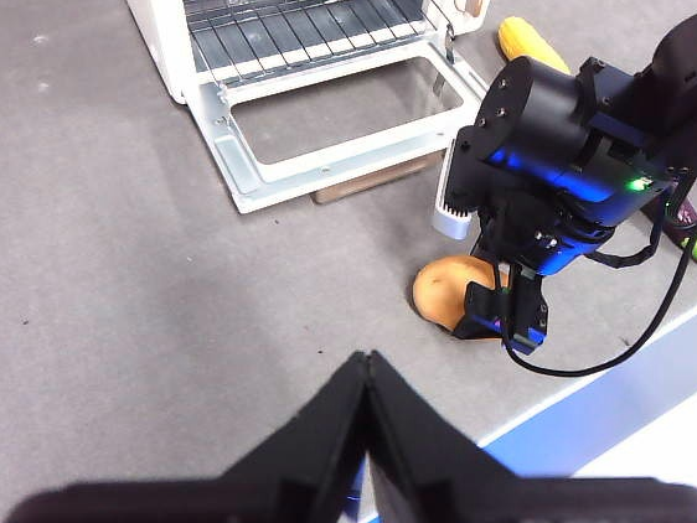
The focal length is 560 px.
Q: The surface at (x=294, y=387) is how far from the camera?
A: Close to 44.6cm.
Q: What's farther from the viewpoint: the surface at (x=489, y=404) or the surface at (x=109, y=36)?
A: That would be the surface at (x=109, y=36).
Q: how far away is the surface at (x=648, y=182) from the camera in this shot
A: Somewhere near 31.1cm.
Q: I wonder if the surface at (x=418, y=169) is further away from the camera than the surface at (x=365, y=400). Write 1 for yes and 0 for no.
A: 1
